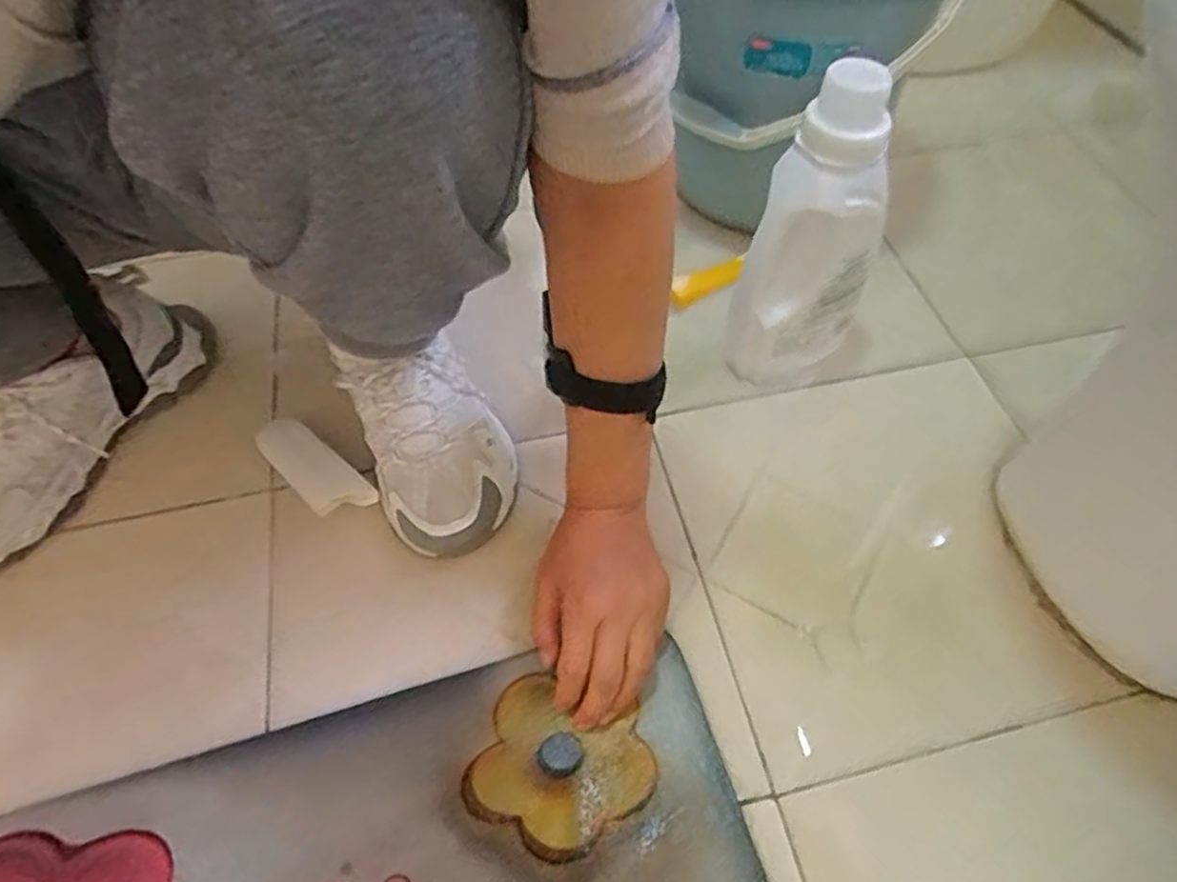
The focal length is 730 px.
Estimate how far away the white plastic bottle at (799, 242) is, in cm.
53.7
